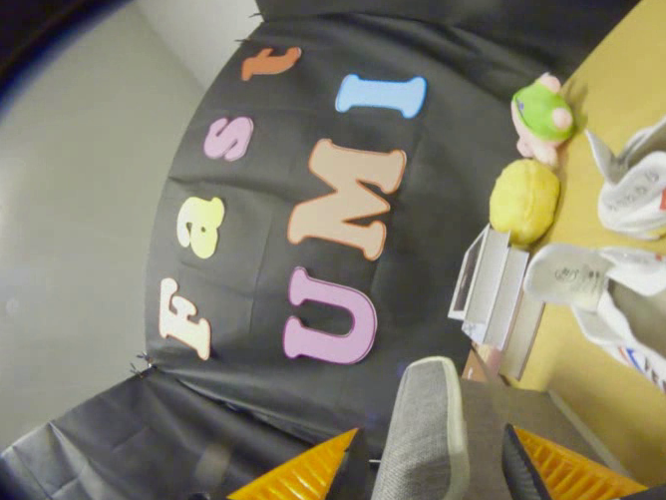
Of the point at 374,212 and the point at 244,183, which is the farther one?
the point at 244,183

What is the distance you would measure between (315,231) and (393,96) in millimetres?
575

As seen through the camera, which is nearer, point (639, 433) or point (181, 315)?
point (639, 433)

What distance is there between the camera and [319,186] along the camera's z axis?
41.75 inches

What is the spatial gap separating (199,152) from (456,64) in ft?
3.346

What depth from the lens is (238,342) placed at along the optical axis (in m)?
1.150

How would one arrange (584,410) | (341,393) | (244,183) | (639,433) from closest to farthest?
(639,433), (584,410), (341,393), (244,183)

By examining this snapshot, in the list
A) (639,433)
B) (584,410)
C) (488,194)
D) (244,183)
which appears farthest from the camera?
(244,183)

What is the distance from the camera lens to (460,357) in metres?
0.905

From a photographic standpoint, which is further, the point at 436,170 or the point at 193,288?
the point at 193,288

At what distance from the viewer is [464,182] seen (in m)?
0.923

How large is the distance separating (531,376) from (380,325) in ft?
2.134

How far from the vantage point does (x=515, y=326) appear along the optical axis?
0.419 m

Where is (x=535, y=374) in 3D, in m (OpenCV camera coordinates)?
(0.271, 0.193, 0.350)

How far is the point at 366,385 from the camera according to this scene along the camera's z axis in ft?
3.253

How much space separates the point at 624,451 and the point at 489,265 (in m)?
0.383

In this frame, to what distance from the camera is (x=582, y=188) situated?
37.3cm

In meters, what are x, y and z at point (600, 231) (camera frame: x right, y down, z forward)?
(0.312, -0.043, 0.297)

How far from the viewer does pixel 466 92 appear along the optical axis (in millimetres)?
889

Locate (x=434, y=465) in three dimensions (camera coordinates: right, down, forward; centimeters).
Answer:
(4.9, 13.9, 14.0)

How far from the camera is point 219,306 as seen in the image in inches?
46.42

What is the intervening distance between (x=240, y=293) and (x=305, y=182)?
19.30 inches

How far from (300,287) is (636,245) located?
0.960 metres
